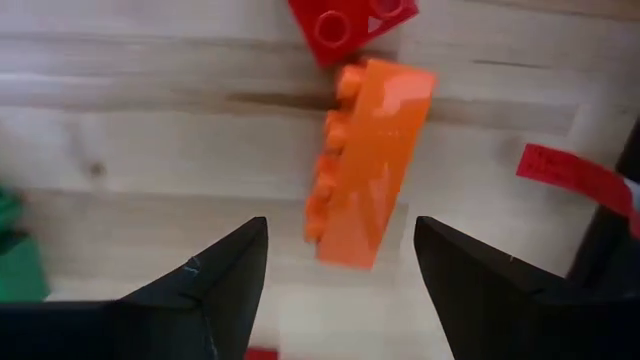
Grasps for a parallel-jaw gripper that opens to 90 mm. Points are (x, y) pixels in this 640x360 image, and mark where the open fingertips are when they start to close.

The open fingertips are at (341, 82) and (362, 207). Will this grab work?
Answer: No

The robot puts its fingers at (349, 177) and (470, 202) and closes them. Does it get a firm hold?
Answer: No

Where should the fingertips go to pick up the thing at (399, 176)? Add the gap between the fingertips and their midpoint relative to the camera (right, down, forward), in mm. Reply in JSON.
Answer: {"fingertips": [[286, 136], [417, 163]], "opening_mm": 49, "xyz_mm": [12, -10, 118]}

